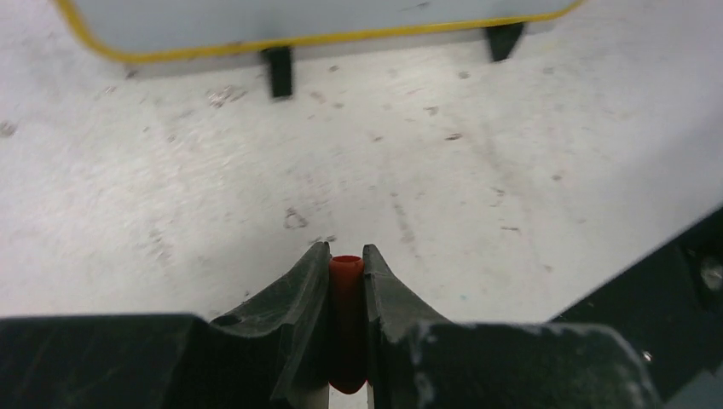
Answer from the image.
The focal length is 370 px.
Q: Distance, pixel 281,329 to pixel 454,15?
a) 87.2 cm
b) 11.2 cm
c) 44.1 cm
d) 22.3 cm
A: d
Q: What distance is pixel 281,329 from the camera at?
a) 12.9 cm
b) 6.5 cm
c) 25.6 cm
A: b
Q: Tell me the distance from the viewpoint to pixel 429,164.
a) 53.5 cm
b) 24.6 cm
c) 11.4 cm
A: b
Q: Is pixel 252,108 in excess of 45 cm from the lens?
a) Yes
b) No
A: b
